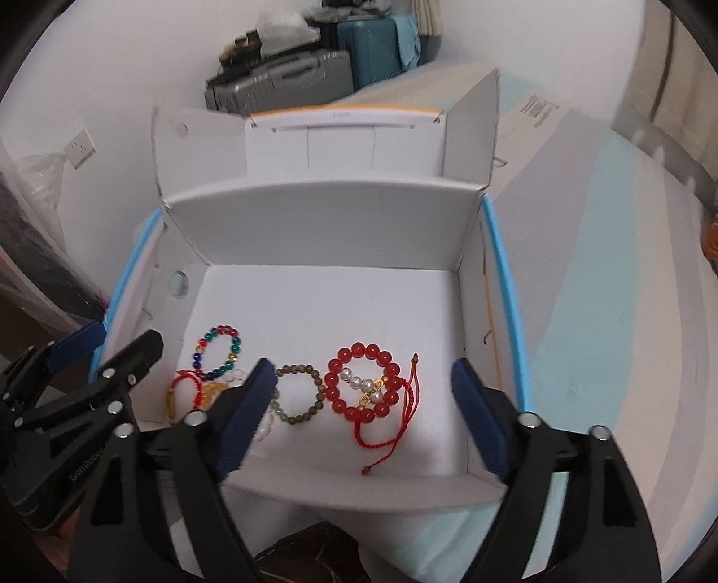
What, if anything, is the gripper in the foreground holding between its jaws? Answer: Nothing.
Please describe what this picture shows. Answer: The picture shows an open white cardboard box with several beaded bracelets inside it, viewed from above with black gripper jaws in the foreground, beside a striped bed and with suitcases in the background.
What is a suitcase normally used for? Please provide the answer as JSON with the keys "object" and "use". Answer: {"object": "suitcase", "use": "carrying clothes and personal belongings when travelling"}
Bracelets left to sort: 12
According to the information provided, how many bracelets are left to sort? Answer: 12 bracelets
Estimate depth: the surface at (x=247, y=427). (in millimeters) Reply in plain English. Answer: It's about 79 mm away.
